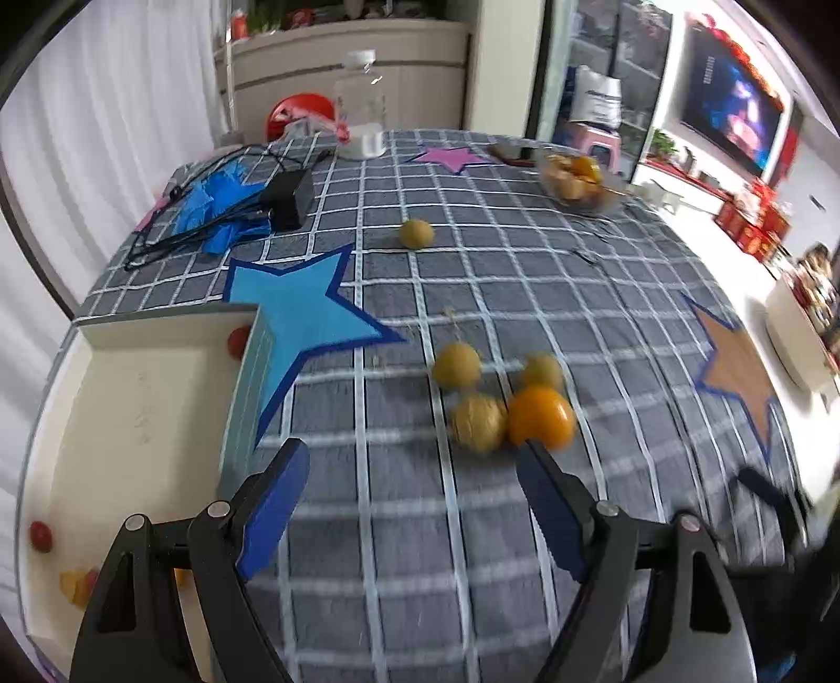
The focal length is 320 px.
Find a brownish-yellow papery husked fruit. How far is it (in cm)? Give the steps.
Location: (479, 418)
Endpoints: (479, 394), (479, 453)
Apparent size = 453 - 394 = 59 px
Physical size ~ 2.9 cm
Depth = focal length * physical size / apparent size = 320 * 2.9 / 59 = 15.7 cm
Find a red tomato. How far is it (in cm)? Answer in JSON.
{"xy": [237, 340], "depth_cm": 17.9}
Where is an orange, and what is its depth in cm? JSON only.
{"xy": [541, 413], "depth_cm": 14.5}
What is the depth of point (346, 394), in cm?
18.0
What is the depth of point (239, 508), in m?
0.070
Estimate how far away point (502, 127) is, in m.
1.160
